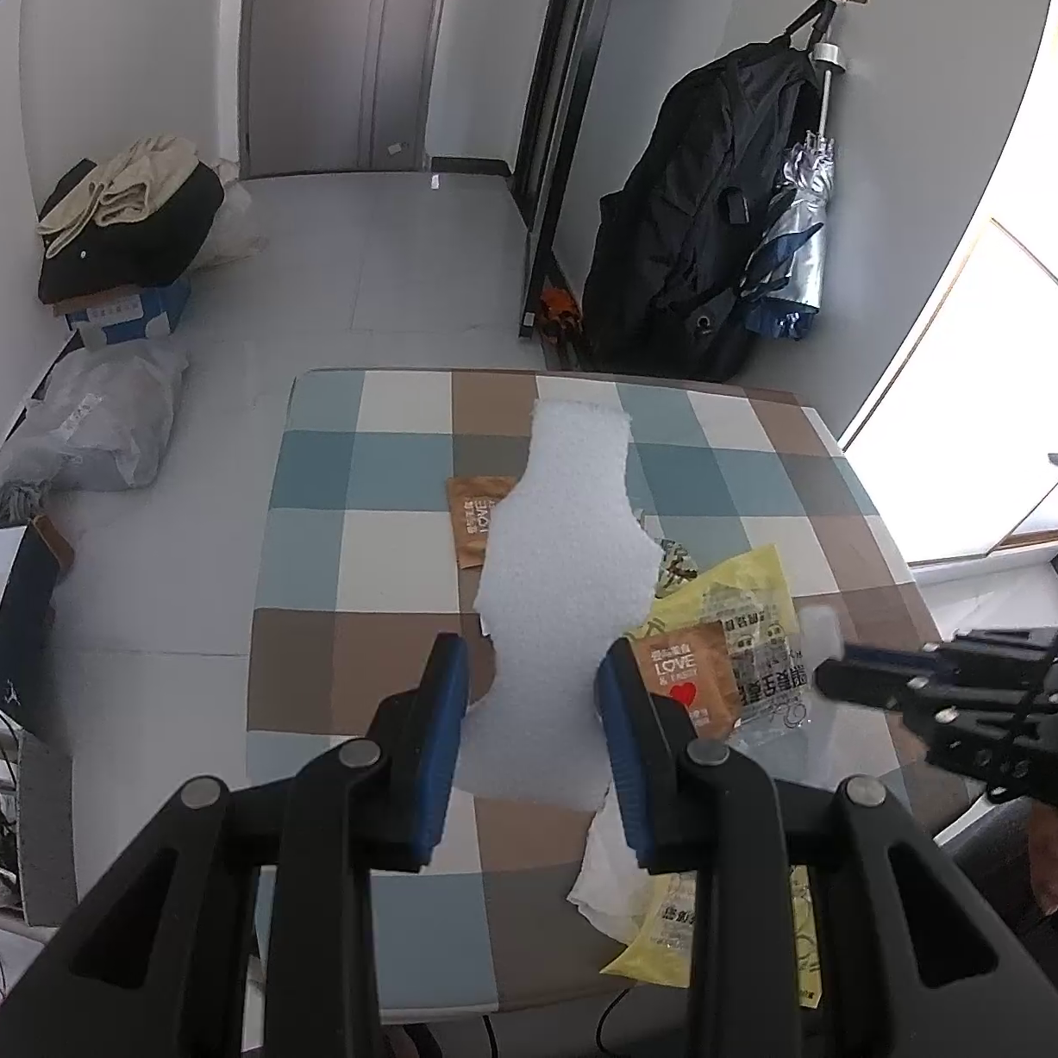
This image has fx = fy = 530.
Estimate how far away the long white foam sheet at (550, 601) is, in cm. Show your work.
Physical size ≈ 3.6 cm
Edges: (478, 587), (643, 619)
Size in the image = √((643 - 478)² + (619 - 587)²) = 168 px
Depth = focal length × physical size / size in the image = 530 × 3.6 / 168 = 11.4 cm
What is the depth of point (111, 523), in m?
0.697
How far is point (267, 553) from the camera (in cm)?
26.2
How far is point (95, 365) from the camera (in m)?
0.743
